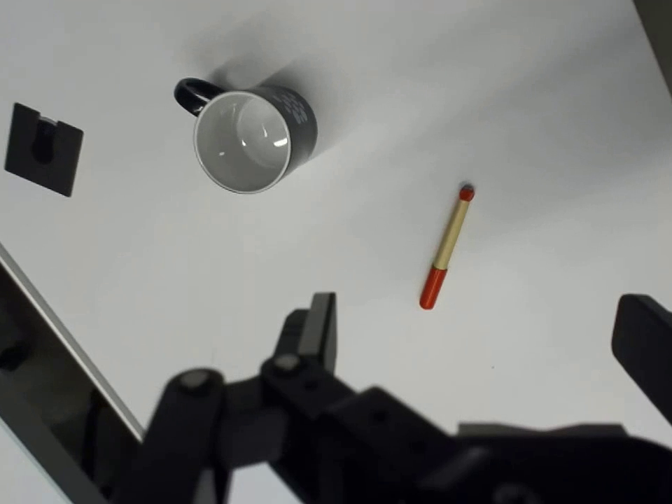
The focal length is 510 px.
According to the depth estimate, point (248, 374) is 24 in from the camera.
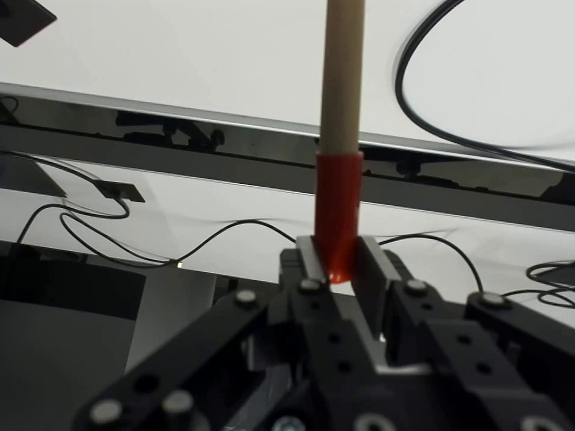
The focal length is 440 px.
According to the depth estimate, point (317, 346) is 4 in from the camera.
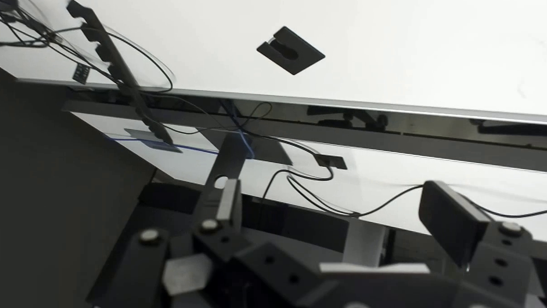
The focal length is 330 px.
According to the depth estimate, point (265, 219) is 34 in from the camera.
